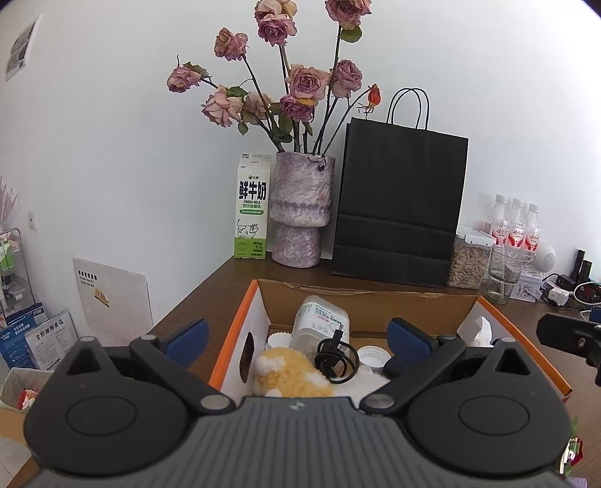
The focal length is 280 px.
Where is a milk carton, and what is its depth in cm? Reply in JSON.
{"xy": [253, 170], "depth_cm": 58.5}
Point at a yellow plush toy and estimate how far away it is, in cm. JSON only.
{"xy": [284, 373], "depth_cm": 22.0}
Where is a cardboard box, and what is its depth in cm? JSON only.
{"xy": [268, 309], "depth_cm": 37.1}
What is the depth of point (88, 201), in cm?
79.3
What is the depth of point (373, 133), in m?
0.521
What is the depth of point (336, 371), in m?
0.252
